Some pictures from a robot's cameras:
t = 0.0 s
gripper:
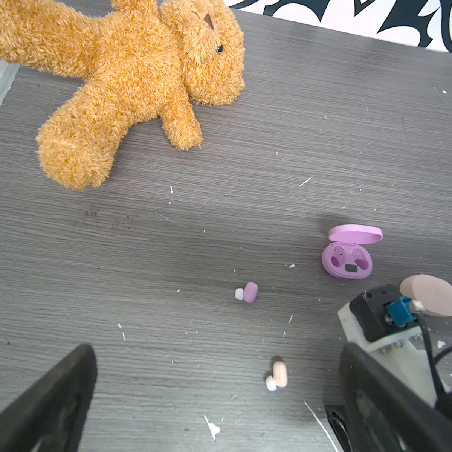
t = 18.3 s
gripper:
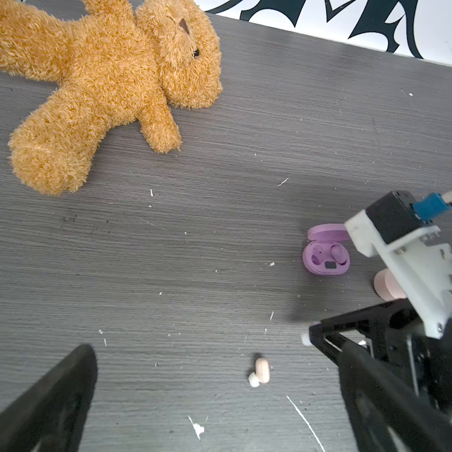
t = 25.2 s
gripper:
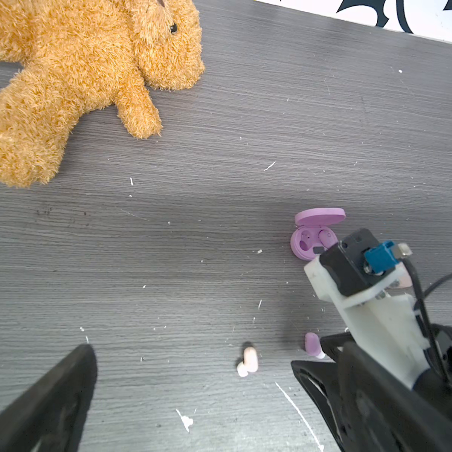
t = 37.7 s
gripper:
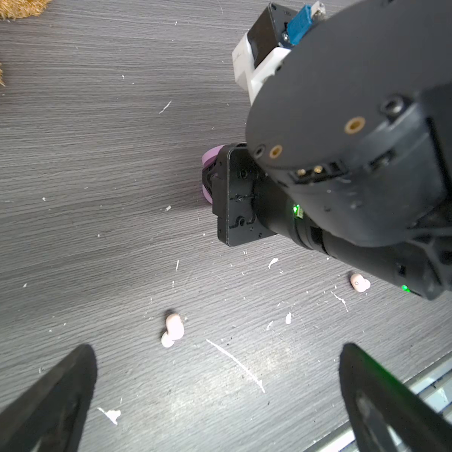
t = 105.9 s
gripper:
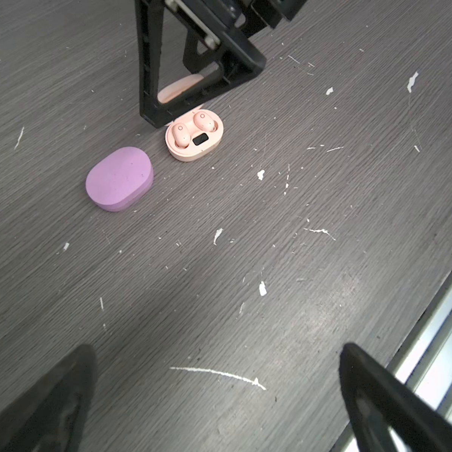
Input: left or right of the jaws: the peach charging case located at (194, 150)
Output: Left.
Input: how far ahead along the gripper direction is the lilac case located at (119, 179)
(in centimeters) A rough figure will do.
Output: 15 cm.
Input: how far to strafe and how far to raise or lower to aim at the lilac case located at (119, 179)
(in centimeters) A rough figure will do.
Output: 8 cm to the left, 2 cm up.
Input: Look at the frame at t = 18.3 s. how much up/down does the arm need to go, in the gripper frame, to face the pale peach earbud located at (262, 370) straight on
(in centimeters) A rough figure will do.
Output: 17 cm down.
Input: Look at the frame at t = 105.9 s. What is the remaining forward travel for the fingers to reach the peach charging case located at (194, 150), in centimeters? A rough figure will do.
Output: 18 cm.
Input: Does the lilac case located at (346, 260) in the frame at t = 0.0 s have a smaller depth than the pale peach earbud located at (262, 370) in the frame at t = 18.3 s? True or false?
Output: False.
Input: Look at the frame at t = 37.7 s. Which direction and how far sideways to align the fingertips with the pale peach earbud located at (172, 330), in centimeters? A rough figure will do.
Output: 4 cm to the left.
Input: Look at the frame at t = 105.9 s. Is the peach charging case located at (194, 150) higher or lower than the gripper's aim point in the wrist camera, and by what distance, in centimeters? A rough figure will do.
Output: 3 cm up.
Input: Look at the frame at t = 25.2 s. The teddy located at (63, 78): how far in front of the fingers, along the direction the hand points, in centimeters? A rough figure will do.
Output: 24 cm.
